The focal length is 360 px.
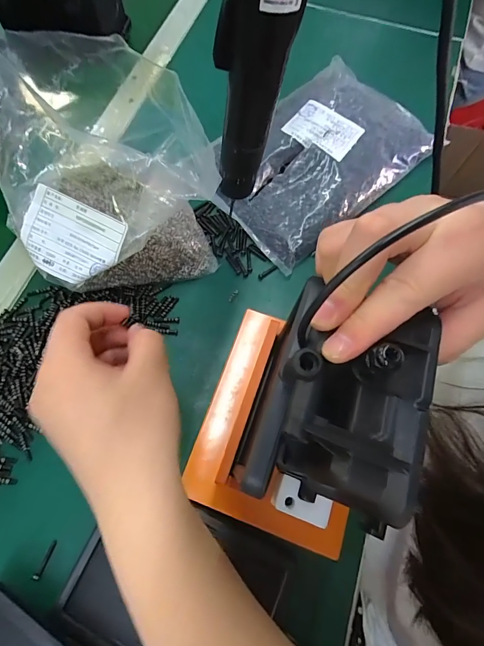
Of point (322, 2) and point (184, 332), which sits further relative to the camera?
point (322, 2)

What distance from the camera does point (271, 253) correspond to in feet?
1.305

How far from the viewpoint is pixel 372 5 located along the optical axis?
21.78 inches

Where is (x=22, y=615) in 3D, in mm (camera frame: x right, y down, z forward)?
(-156, 205, 261)

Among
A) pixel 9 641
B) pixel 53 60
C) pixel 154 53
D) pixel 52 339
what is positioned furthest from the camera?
pixel 154 53

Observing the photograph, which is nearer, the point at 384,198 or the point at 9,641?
the point at 9,641

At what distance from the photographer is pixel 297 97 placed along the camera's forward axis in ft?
1.462

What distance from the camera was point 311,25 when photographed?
0.570 m

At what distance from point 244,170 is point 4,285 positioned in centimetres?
28.6

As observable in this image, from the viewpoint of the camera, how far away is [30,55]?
0.285m

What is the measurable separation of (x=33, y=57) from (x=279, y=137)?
258 millimetres

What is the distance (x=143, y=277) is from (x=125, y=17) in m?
0.465

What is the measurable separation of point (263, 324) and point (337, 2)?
0.554m

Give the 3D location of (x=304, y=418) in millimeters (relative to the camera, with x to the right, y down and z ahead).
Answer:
(25, 39, 151)

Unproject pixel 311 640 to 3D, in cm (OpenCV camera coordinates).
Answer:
(5.3, 24.4, 29.2)

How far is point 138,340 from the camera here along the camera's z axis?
0.214 meters

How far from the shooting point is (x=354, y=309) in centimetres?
15.8

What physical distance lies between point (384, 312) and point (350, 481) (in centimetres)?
7.1

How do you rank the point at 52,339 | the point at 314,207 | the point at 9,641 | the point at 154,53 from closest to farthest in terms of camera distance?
the point at 52,339
the point at 9,641
the point at 314,207
the point at 154,53

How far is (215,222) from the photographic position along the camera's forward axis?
0.413 meters

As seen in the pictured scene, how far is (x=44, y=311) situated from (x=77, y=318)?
0.202 meters

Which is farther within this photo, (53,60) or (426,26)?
(426,26)

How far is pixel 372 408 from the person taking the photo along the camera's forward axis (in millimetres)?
164
